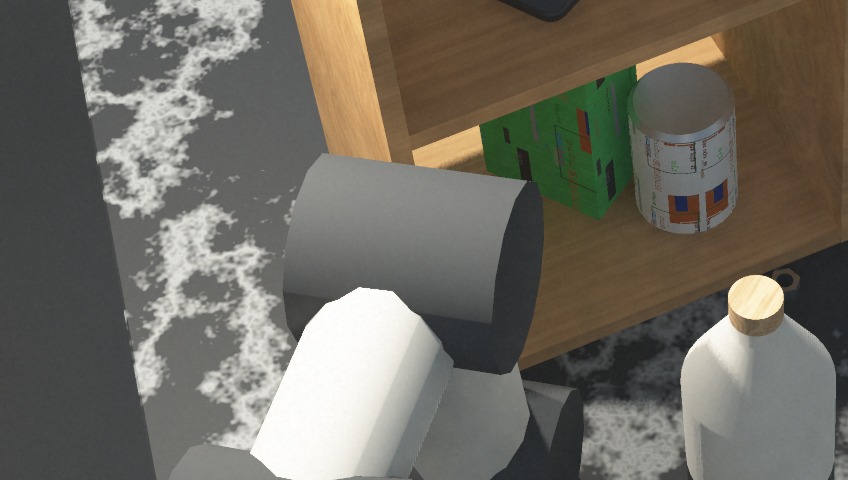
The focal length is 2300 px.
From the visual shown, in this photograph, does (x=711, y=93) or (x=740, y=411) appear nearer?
(x=740, y=411)

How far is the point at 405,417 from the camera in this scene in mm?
1195

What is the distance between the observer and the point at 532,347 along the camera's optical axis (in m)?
1.617

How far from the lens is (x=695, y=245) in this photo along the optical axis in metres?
1.653

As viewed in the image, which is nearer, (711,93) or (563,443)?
(563,443)

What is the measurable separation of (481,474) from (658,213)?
339mm

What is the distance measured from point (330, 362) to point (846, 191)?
54.9 cm

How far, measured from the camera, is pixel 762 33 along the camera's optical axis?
164.8cm

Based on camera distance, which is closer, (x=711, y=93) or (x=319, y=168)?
(x=319, y=168)

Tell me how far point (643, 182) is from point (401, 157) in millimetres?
281

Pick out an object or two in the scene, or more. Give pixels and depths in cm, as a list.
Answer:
- nut [790,279]: 163.5 cm
- bottle [758,394]: 127.6 cm

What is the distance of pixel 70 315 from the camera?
2846 mm

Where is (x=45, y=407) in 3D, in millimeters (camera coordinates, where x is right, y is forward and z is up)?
(-454, 2764, -201)

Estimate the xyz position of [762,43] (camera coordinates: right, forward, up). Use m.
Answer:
(0.243, 1.657, 0.141)

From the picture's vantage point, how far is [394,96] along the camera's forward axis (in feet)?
4.484

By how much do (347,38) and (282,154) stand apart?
39.4 centimetres

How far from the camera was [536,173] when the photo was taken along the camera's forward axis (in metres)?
1.681

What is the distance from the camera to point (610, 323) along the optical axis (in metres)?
1.622
